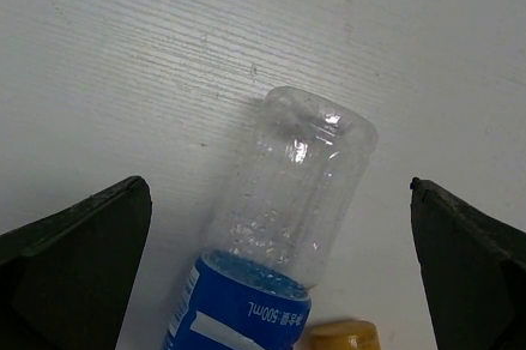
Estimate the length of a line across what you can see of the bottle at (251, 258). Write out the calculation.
Actual size ≈ 7.5 cm
Edge pixels: (201, 239), (315, 284)
Size in pixels = sqrt((315 - 201)^2 + (284 - 239)^2) = 123 px
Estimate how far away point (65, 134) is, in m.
0.245
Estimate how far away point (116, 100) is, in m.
0.253
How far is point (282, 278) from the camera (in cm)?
24.8
